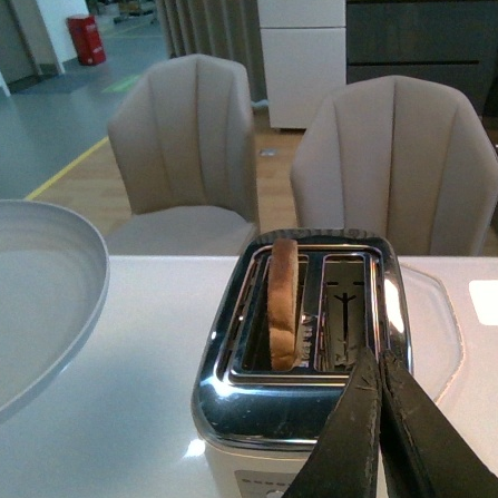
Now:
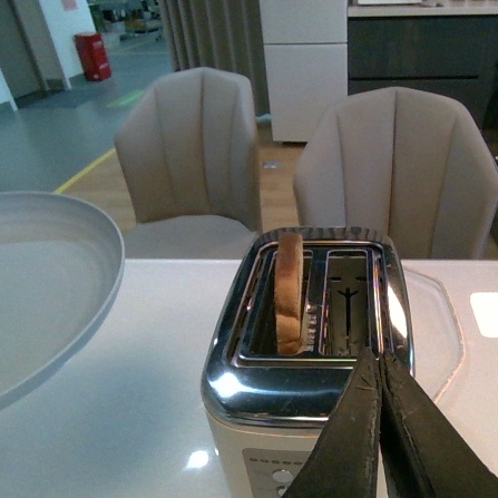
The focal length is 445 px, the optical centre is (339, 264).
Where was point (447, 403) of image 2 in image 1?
[446, 406]
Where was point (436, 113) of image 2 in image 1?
[436, 102]
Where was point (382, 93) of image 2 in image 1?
[381, 81]
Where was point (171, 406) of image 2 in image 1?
[165, 410]
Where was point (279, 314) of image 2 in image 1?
[272, 328]
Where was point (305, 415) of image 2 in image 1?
[299, 437]
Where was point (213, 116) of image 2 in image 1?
[208, 105]
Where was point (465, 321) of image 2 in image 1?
[464, 321]
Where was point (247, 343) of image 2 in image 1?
[240, 358]
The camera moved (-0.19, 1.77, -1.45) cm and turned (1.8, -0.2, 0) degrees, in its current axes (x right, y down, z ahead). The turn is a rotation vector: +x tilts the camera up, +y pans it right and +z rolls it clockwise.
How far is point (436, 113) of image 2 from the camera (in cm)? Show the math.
Same point in image 1: (436, 102)
Lens distortion: small
Corrected for the turn = (436, 102) rotated by (-1.8, 0.2, 0) degrees = (437, 118)
Parallax in y = 118 - 113 = 5 px, too small to triangulate
Depth ~ 108.4 cm
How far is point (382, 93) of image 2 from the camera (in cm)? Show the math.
Same point in image 1: (381, 81)
Lens distortion: small
Corrected for the turn = (381, 81) rotated by (-1.8, 0.2, 0) degrees = (382, 97)
Parallax in y = 97 - 93 = 4 px, too small to triangulate
Depth ~ 110.1 cm
